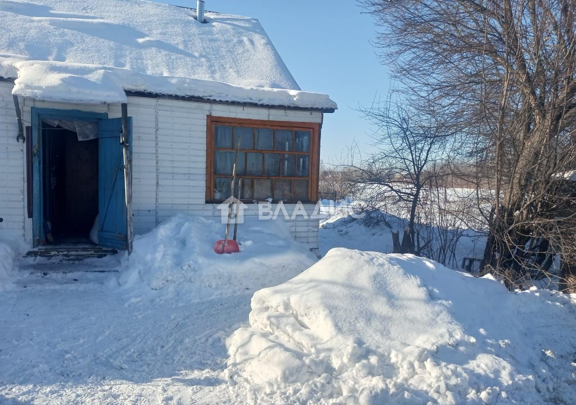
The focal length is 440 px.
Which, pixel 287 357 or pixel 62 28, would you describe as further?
pixel 62 28

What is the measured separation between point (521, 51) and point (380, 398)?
547cm

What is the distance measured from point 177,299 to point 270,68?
5.66 meters

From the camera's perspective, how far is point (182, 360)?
428 cm

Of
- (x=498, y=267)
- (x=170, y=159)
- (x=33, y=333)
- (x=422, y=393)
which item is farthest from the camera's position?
(x=170, y=159)

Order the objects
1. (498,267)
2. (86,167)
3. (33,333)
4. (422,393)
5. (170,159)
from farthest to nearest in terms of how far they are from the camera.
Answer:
(86,167) → (170,159) → (498,267) → (33,333) → (422,393)

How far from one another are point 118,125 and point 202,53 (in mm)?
3304

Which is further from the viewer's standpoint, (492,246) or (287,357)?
(492,246)

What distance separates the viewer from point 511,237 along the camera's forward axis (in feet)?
21.4

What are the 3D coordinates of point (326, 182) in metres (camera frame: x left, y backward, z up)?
(-2.27, -25.77, 1.18)

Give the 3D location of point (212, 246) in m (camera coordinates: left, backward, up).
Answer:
(1.23, -7.09, -0.71)

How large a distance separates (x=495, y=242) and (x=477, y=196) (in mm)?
747

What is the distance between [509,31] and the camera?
6.40 metres

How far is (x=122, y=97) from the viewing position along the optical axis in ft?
21.8

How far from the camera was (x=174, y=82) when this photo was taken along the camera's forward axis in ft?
24.9

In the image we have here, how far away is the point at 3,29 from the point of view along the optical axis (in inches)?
332

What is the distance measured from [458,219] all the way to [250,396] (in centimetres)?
514

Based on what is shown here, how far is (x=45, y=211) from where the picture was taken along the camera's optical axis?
7.89 meters

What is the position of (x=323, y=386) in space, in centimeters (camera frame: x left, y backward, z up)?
(-30, -364, -153)

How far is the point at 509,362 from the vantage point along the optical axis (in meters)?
3.93

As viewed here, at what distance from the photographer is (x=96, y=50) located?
28.6ft

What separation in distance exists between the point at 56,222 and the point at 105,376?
691 cm

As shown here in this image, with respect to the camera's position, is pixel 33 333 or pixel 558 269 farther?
pixel 558 269
